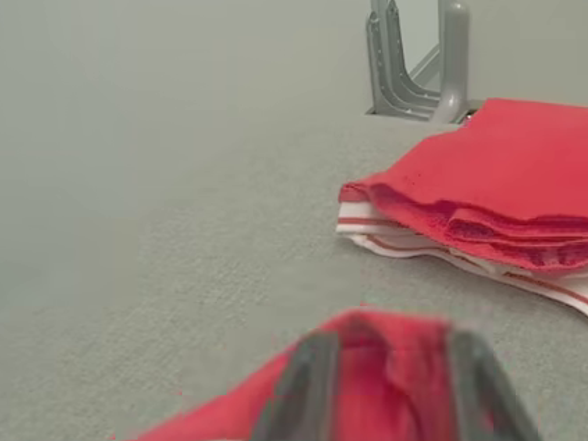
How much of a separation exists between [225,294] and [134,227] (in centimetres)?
12.1

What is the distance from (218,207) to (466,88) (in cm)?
85.3

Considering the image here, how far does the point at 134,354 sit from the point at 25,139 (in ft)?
1.438

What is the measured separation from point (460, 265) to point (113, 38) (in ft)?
1.819

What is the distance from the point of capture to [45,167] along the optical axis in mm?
719

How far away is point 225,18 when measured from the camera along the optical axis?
902 millimetres

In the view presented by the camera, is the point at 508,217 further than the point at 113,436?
Yes

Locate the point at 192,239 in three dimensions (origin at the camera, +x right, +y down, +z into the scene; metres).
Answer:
(-0.056, 0.012, 0.403)

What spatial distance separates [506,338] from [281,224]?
161 millimetres

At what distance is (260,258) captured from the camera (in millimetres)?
367

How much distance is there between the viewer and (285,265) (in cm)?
35.6

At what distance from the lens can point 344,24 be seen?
1136 mm

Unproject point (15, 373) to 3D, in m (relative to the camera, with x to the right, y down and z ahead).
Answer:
(-0.126, 0.071, 0.328)

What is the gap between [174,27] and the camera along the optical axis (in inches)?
32.76

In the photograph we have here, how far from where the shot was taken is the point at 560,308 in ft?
0.945

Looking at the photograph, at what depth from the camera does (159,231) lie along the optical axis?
0.424m

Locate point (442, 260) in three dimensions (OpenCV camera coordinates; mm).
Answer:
(73, 20, 332)

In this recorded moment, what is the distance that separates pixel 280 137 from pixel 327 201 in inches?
5.00

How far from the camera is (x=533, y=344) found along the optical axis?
271mm
